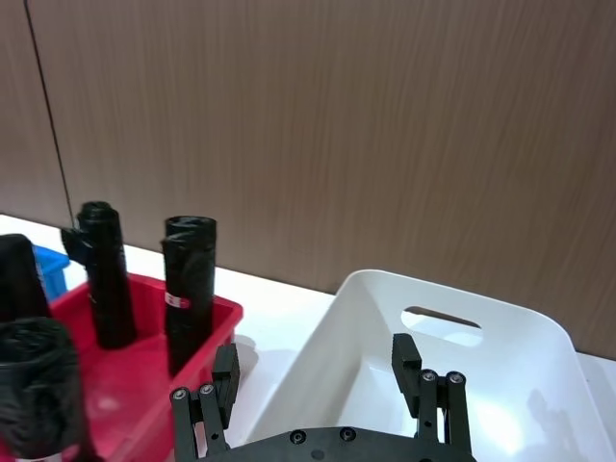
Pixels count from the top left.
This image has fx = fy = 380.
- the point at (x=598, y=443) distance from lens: 24.3 cm
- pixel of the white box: (x=452, y=351)
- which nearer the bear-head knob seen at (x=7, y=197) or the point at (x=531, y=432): not found
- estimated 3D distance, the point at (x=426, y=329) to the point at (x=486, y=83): 29.7 cm
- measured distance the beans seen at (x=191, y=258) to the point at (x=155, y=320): beans not found
